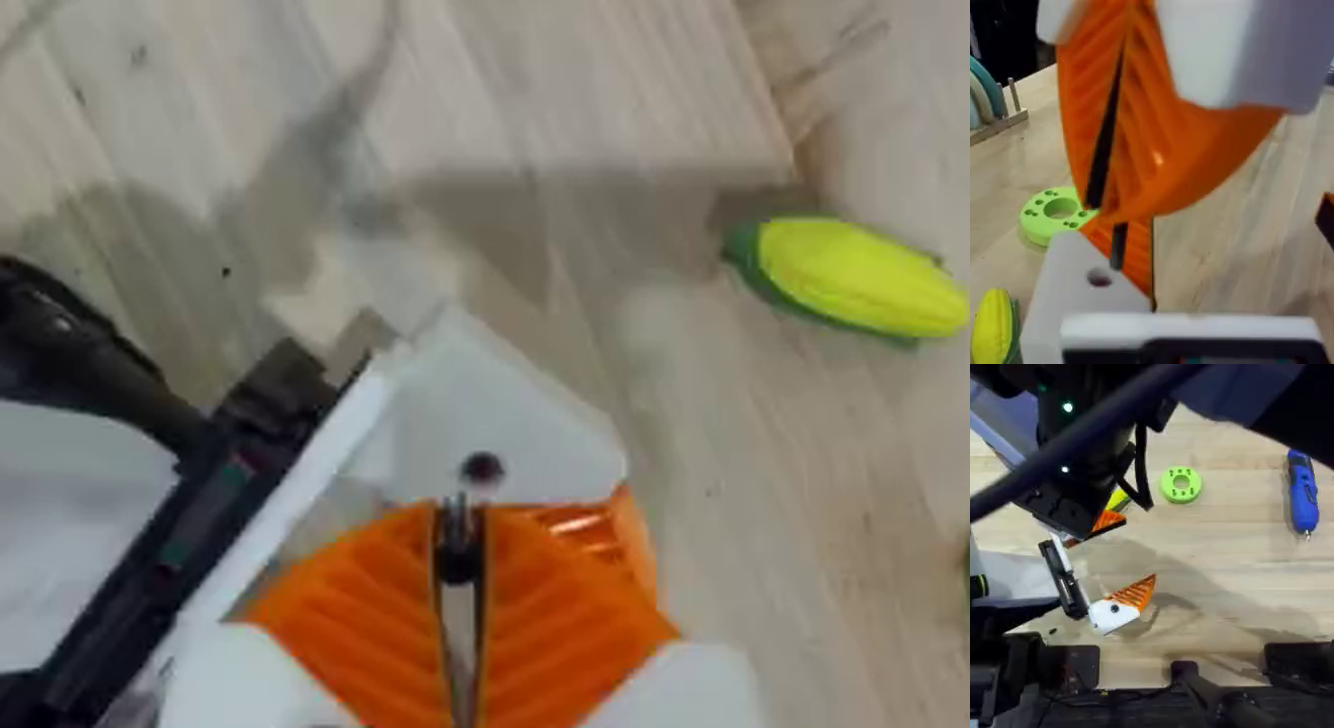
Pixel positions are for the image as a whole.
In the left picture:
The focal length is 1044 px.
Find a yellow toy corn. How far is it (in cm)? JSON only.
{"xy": [857, 275], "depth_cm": 36.2}
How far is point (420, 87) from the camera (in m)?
0.380
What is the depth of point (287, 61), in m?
0.380
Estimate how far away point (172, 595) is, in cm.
22.6
